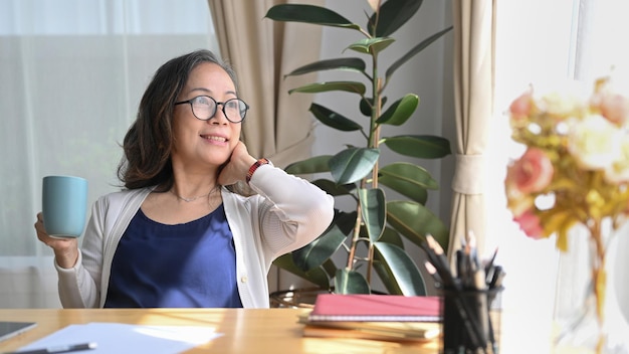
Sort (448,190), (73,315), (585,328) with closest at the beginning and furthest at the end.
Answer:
1. (585,328)
2. (73,315)
3. (448,190)

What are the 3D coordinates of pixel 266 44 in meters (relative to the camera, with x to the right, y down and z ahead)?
(-0.20, -0.56, 3.05)

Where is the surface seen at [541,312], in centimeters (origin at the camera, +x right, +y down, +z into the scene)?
(33, 20, 104)

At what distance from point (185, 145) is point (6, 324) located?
73 centimetres

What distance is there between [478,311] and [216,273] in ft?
3.17

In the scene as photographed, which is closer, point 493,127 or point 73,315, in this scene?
point 73,315

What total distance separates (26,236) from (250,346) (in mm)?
2493

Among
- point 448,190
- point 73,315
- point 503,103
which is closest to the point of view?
point 73,315

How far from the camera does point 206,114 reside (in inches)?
71.9

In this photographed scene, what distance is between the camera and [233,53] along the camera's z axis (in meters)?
3.02

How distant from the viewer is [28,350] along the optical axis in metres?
1.06

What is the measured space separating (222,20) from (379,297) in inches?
81.0

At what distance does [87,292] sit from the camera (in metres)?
1.76

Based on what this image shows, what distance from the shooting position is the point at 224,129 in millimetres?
1813

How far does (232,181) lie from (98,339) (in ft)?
2.56

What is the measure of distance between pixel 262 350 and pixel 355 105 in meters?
2.19

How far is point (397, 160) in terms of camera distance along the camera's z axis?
316cm

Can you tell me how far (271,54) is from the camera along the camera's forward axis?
3.07 m

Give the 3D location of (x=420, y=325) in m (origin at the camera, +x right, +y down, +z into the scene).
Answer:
(0.17, 0.24, 1.17)

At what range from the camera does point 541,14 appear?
6.95ft

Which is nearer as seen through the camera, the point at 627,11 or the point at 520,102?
the point at 520,102

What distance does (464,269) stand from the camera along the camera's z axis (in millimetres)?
888

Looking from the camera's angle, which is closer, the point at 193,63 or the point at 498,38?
the point at 193,63
